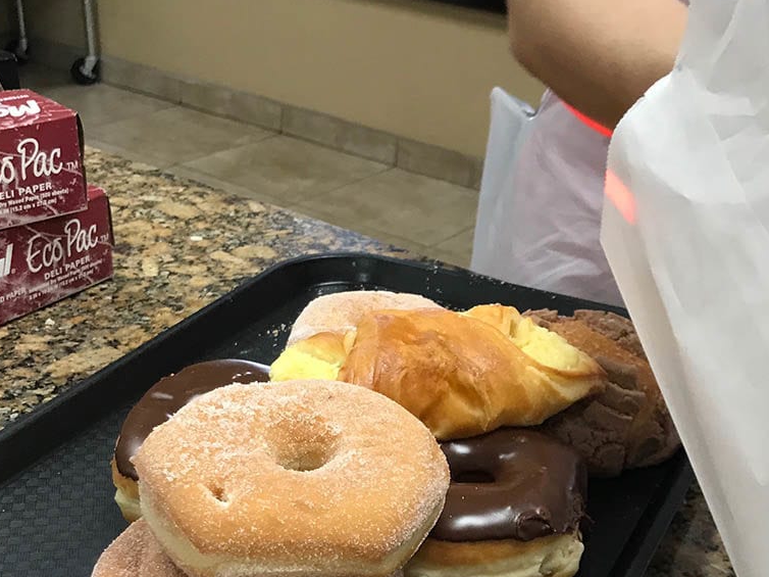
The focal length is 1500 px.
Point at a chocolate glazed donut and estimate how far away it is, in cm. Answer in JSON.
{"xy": [503, 522], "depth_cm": 56.6}
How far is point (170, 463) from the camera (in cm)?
52.1
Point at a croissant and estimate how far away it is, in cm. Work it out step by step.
Location: (451, 366)
Opposite edges: (283, 353), (604, 378)
Size in the image = sqrt((604 - 283)^2 + (378 - 353)^2) = 322 px
Physical size ≈ 13.2 cm
Depth = focal length * physical size / size in the image = 1500 * 13.2 / 322 = 61.5 cm
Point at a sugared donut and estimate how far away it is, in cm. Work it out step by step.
Location: (290, 487)
Opposite edges: (140, 487), (446, 484)
Size in the image = sqrt((446 - 140)^2 + (487 - 484)^2) = 306 px
Physical size ≈ 10.6 cm
Depth = focal length * physical size / size in the image = 1500 * 10.6 / 306 = 52.0 cm
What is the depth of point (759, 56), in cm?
47.0
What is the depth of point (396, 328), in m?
0.620
